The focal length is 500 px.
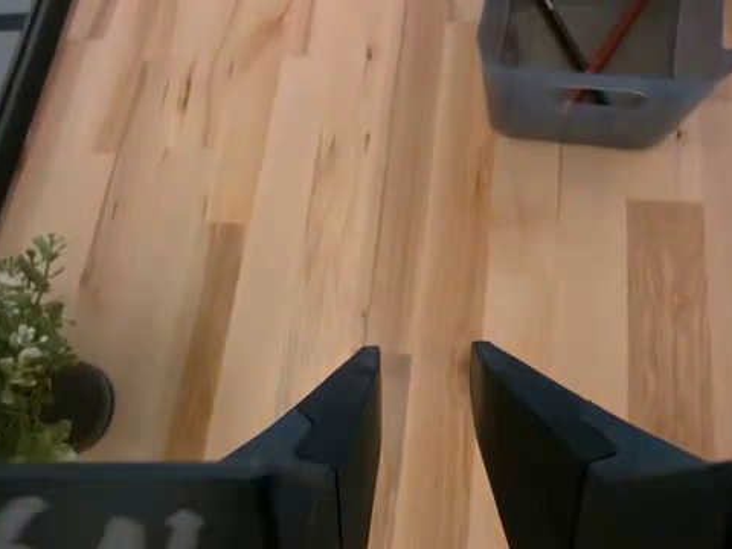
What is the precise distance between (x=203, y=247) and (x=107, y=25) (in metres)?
0.25

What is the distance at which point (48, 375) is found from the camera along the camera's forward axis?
230 millimetres

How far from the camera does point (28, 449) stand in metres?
0.21

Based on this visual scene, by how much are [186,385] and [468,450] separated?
0.20 m

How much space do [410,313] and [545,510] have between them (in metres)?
0.26

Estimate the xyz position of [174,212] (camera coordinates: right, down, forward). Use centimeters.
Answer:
(-14.8, -4.8, 38.7)

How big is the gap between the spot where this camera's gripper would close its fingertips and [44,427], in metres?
0.20

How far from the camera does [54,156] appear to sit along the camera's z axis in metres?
0.43

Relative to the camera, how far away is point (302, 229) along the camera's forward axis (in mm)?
362

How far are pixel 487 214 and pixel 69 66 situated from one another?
398mm

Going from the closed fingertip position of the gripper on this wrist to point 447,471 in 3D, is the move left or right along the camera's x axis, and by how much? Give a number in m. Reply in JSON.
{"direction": "right", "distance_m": 0.037}

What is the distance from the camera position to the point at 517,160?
345 mm

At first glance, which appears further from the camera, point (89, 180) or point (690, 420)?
point (89, 180)

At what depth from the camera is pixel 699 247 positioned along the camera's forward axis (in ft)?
1.00

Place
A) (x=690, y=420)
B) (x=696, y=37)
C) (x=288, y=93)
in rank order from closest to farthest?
(x=690, y=420) → (x=696, y=37) → (x=288, y=93)

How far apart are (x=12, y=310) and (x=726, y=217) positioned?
1.319 ft

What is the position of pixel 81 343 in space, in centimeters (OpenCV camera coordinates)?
(-21.1, 5.2, 36.9)

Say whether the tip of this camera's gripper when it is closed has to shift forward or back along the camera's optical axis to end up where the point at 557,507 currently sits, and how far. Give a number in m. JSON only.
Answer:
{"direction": "back", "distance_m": 0.044}

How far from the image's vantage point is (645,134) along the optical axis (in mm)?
308

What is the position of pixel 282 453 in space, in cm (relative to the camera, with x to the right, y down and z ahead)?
(-1.0, 2.2, 6.0)

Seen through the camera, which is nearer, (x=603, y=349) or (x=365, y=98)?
(x=603, y=349)

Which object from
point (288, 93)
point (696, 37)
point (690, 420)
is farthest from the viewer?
point (288, 93)

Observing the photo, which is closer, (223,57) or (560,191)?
(560,191)

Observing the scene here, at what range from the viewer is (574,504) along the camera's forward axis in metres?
0.06

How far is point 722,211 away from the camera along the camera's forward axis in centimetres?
30.8

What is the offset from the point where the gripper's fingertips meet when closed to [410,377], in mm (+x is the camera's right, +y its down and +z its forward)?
(16, 46, 208)

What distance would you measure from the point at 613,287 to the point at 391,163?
0.17 m
